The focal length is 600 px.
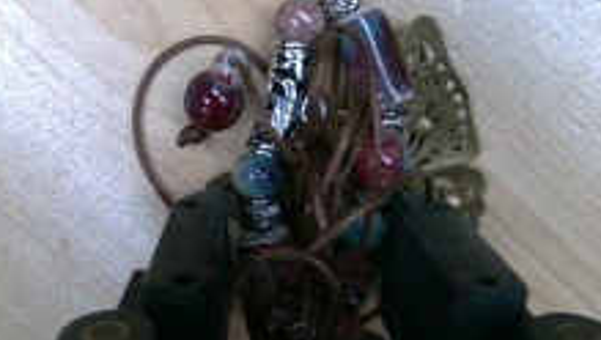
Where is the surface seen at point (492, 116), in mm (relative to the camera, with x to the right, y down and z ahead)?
(33, -9, 108)

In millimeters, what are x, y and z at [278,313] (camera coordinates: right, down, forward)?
(-3, 22, 89)

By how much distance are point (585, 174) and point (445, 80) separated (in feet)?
0.103

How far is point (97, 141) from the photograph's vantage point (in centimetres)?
10.4

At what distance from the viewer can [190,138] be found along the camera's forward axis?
10.3 cm

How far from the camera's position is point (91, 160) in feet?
0.342

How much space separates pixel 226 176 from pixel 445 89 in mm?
41

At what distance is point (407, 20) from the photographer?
10.4 cm

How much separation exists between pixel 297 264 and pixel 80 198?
4.4cm

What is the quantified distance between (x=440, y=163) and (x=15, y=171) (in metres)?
0.076

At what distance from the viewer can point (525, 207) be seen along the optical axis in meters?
0.111

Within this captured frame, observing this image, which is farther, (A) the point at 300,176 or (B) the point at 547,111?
(B) the point at 547,111

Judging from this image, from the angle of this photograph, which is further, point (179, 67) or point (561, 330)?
point (179, 67)

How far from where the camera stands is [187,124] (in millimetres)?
104

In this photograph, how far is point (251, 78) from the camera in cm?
10.3

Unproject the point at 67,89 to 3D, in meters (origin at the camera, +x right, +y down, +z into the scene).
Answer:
(-0.040, -0.014, 0.102)

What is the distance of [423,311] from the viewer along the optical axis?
78 millimetres

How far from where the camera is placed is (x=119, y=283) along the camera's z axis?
0.356 feet
